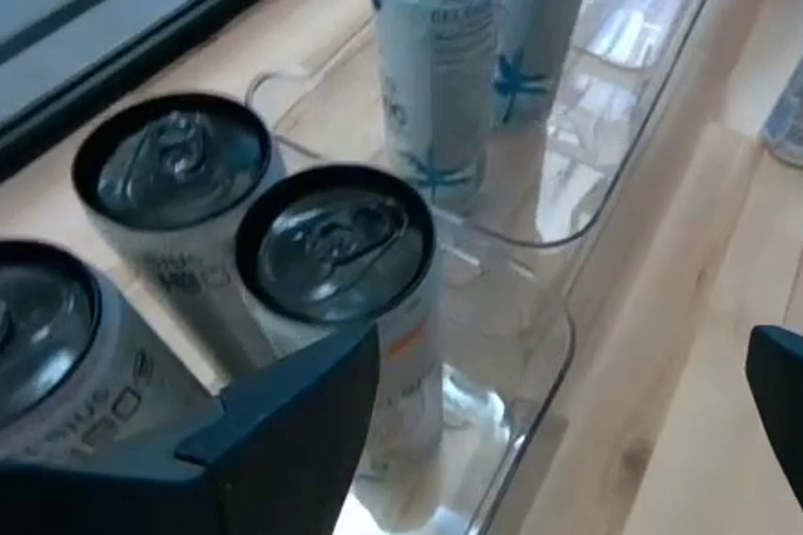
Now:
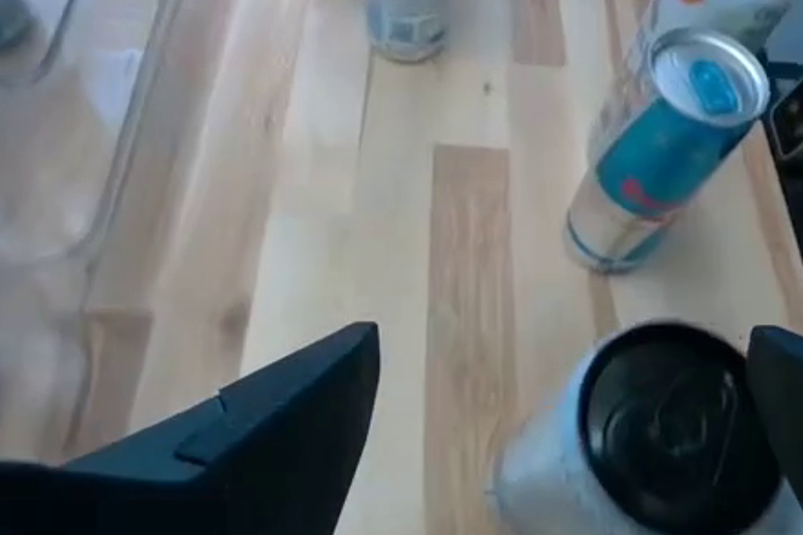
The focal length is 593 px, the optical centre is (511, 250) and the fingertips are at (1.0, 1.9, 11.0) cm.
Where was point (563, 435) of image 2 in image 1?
out of view
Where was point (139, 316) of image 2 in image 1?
[557, 418]
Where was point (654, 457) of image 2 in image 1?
out of view
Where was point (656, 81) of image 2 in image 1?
out of view
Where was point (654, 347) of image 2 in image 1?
out of view
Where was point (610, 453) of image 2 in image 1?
out of view
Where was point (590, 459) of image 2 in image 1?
out of view
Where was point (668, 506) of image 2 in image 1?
out of view
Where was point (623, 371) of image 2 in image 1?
out of view
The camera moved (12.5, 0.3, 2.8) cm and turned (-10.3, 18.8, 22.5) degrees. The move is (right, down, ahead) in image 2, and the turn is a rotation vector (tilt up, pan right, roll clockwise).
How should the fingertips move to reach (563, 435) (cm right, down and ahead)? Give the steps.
Match in image 1: out of view, so can't triangulate
Depth by eye ≈ 15.4 cm
Right of the camera = (x - centre x) · depth / focal length = (563 - 511) · 15.4 / 593 = 1.4 cm
Down from the camera = (y - centre y) · depth / focal length = (435 - 250) · 15.4 / 593 = 4.8 cm
Offset = (right, down, depth) - fingertips = (1.4, 4.8, 15.4) - (1.0, 1.9, 11.0) = (0.4, 2.9, 4.4) cm
Is that point where the fingertips would close? no
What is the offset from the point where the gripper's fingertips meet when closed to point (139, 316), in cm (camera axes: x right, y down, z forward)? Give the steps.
Match in image 1: (557, 418)
Lens distortion: small
Without the rotation = (557, 418) rotated by (10.3, -18.8, -22.5) degrees = (406, 319)
Disparity in x = 406 - 139 = 267 px
Pixels from centre = 406 - 511 = -105 px
Depth = (focal length · move right - pixels from centre · move ahead) / disparity = (593 · 12.5 - (-105) · 2.8) / 267 = (7412.5 - (-294)) / 267 = 7706.5 / 267 = 28.9 cm
Right of the camera ≈ -18.3 cm
Down from the camera ≈ 3.3 cm
Offset = (right, down, depth) - fingertips = (-18.3, 3.3, 28.9) - (1.0, 1.9, 11.0) = (-19.3, 1.4, 17.9) cm
Is that point where the fingertips would close? no
